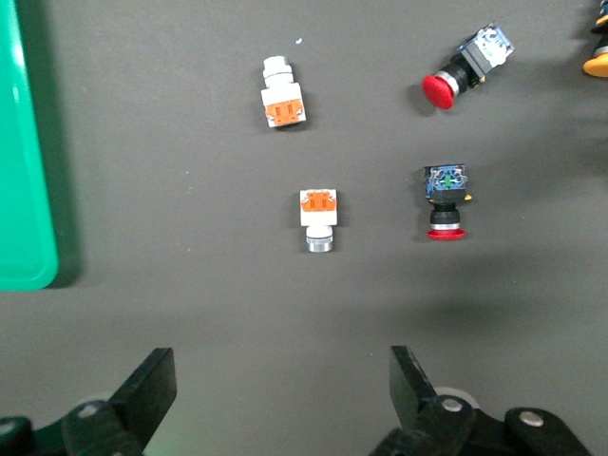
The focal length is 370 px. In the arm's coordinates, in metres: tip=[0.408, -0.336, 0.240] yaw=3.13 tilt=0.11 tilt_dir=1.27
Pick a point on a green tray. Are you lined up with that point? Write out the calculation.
Green tray: at (28, 251)
Where the gripper would land: (304, 244)
Gap right in the image: about -0.314 m
Gap up in the image: about -0.004 m
Image right, in the arm's axes = (cos(yaw), sin(yaw)) = (cos(3.13), sin(3.13)) = (-1.000, 0.012)
Image up, in the arm's axes = (-sin(yaw), cos(yaw)) = (-0.012, -1.000)
Move = gap right * image right + gap up * image up = -0.314 * (-1.000, 0.012) + (-0.004) * (-0.012, -1.000) = (0.314, 0.000) m
Goal = tip + move = (0.408, -0.336) + (0.314, 0.000) = (0.722, -0.336) m
Length of the move = sqrt(0.314^2 + 0.000^2) = 0.314 m
Lined up (within 0.02 m)? 0.314 >= 0.02, so no
